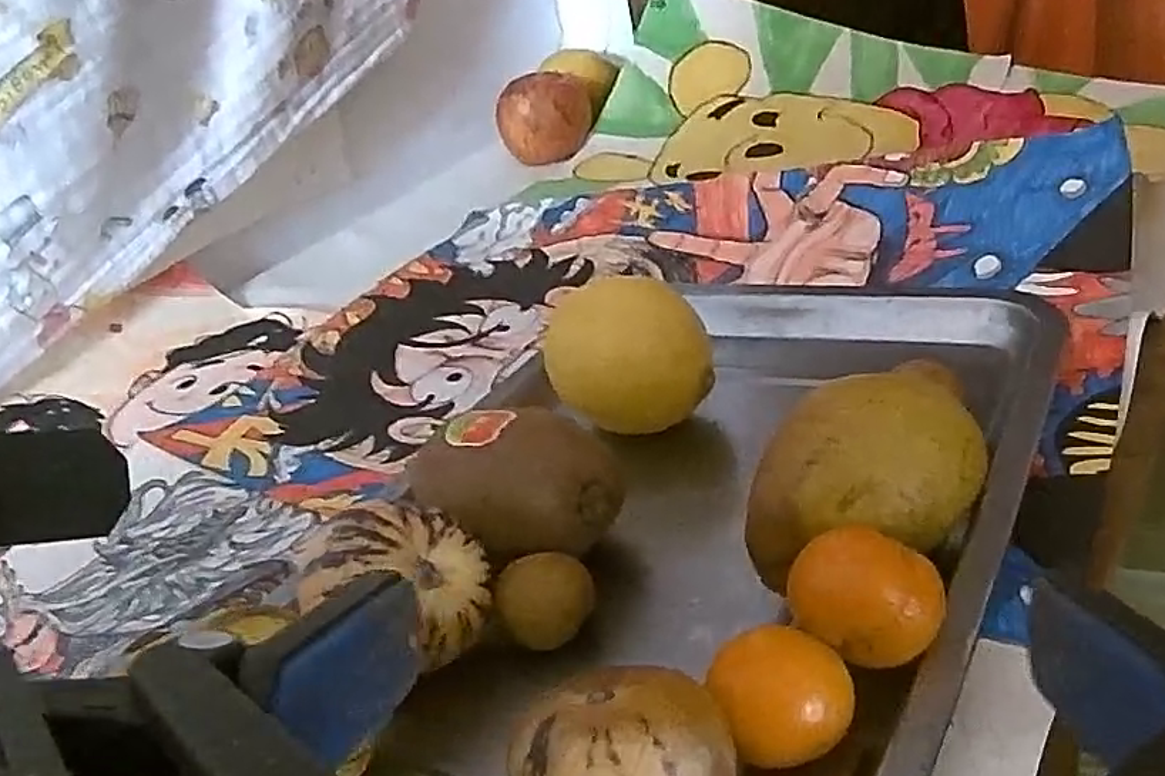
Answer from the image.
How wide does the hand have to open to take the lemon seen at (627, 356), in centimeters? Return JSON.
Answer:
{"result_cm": 6.1}
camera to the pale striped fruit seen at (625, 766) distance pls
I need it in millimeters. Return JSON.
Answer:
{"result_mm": 194}
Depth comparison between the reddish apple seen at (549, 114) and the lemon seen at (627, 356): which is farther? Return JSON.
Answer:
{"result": "reddish apple"}
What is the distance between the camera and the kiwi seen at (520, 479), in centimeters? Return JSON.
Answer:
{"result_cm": 29.5}
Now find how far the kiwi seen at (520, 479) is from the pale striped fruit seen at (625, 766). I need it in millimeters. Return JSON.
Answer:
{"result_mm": 116}
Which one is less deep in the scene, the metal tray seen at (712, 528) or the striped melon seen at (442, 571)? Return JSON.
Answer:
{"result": "striped melon"}
